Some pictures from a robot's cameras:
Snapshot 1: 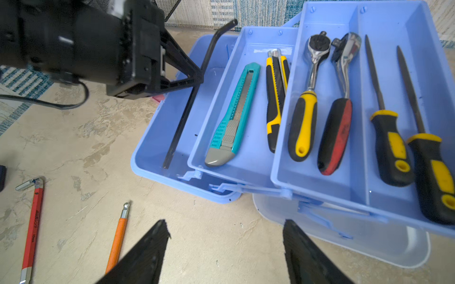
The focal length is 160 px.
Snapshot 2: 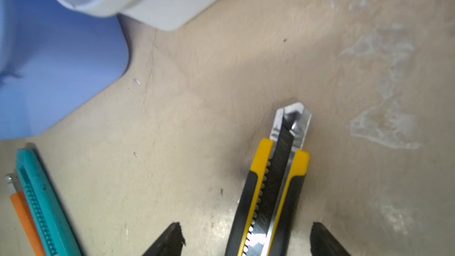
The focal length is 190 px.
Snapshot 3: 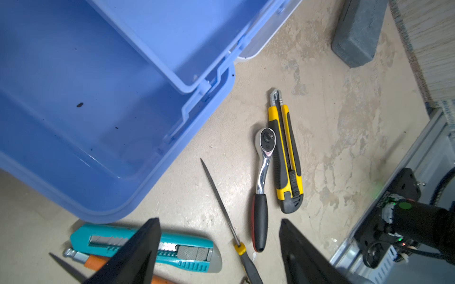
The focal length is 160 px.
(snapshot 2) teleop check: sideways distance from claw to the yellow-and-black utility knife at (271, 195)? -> About 1.6 cm to the right.
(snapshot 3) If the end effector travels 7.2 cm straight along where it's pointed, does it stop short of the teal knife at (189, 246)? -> no
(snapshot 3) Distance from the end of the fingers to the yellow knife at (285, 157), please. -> 16.8 cm.
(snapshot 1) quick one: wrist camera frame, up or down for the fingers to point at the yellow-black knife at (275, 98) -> Up, as the camera sees it.
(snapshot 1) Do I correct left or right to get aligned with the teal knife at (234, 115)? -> It's right for the teal knife at (234, 115).
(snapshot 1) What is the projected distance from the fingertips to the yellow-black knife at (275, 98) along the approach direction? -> 13.5 cm in the pointing direction.
